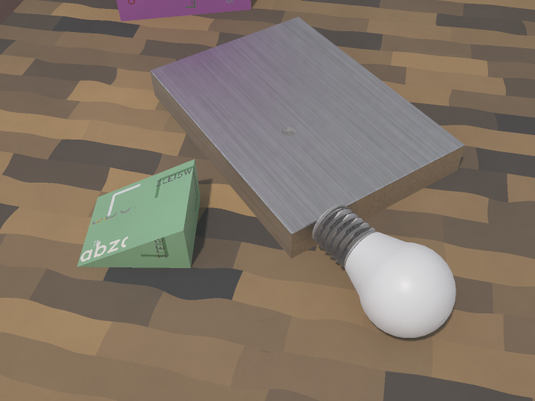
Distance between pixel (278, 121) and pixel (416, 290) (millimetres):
153
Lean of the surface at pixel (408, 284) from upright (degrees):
60
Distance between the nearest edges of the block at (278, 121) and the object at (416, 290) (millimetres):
4
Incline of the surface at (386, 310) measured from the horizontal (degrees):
68
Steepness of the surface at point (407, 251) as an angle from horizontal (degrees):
18
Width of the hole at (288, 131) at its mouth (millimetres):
8
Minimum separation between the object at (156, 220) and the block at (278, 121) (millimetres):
20
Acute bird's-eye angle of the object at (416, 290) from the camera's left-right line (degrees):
52
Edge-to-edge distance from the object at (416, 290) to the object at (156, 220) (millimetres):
65
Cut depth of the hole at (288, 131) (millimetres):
3
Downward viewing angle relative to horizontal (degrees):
47
